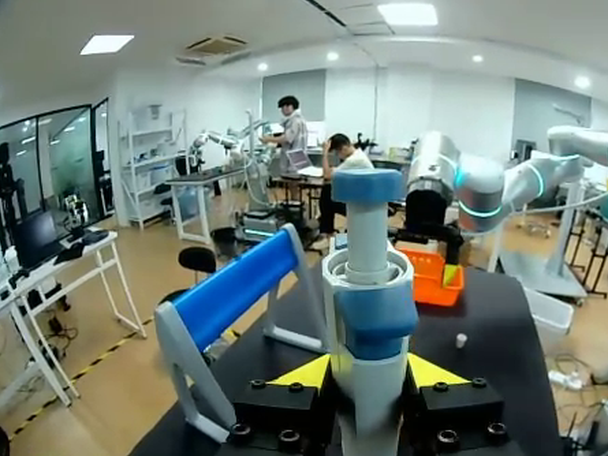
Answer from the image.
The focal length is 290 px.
What is the direct line distance between point (205, 85) and point (209, 239) in m? Answer in a sentence. It's about 3.54 m.
Tell me the distance from the camera to point (324, 193). (Unit: m) Tell me briefly. Depth: 2.82 m.
Camera-to-point (379, 92) range in m? Answer in a sentence. It's 5.11 m away.
How far back from the lens is point (183, 167) in m? Tell me briefly. 4.97 m.
What's the depth to point (205, 85) in m? Tell me briefly. About 5.02 m from the camera.
depth of point (209, 239)
(Unit: m) Tell me briefly. About 3.25 m from the camera.
Could you work out the distance between point (324, 193) and point (379, 92) in m? Answer in a sentence. It comes to 3.48 m.
How far back from the lens is point (156, 357) in m? Answer in a sentence. The camera is 1.57 m from point (156, 357).
